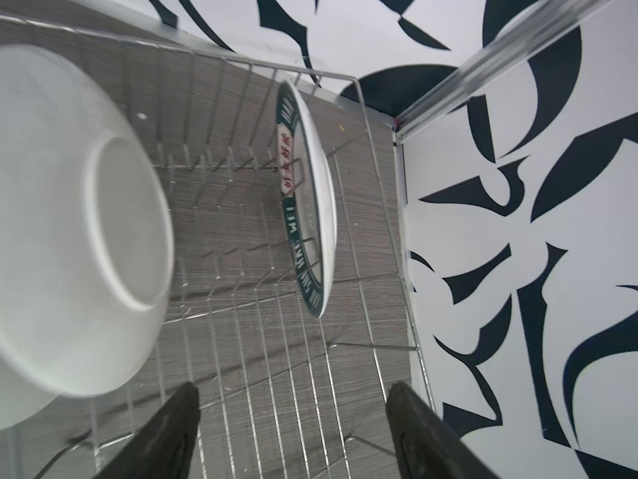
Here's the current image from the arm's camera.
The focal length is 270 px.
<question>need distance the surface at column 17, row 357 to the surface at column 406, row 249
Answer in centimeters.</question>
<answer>53</answer>
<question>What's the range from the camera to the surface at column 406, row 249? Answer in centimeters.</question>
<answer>54</answer>
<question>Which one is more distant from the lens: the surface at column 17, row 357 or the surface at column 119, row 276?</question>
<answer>surface at column 119, row 276</answer>
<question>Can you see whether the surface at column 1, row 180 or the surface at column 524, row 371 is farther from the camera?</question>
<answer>surface at column 524, row 371</answer>
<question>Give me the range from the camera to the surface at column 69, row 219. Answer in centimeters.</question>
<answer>12</answer>
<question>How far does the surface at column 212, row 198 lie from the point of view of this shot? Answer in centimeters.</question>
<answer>31</answer>
